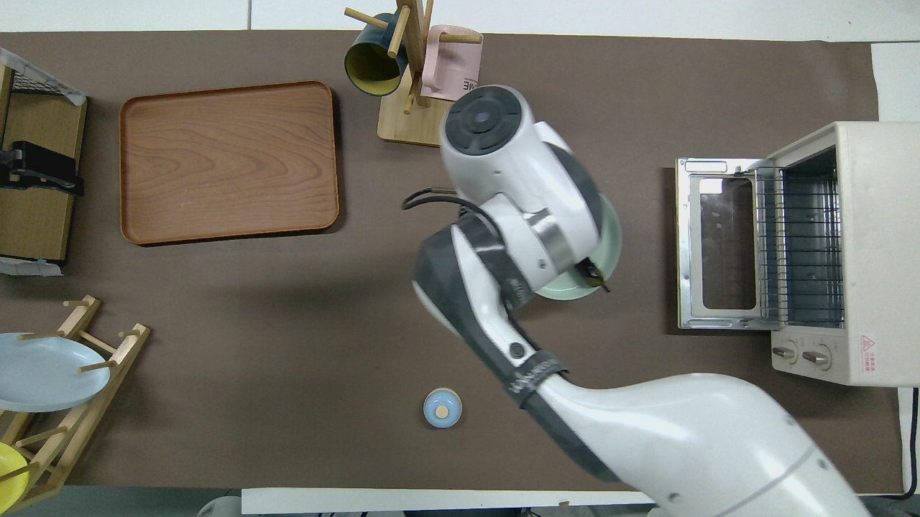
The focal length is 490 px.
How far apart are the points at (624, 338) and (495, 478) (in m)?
0.321
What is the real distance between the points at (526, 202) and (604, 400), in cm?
16.9
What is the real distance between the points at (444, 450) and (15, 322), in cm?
76.3
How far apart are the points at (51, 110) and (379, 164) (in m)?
0.573
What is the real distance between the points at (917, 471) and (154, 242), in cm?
134.1
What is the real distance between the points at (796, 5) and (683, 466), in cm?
94.8
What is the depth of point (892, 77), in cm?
88.6
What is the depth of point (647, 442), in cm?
33.8
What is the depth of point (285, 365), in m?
0.837
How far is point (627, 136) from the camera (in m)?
0.877
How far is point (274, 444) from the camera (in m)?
0.820
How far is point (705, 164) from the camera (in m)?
0.836
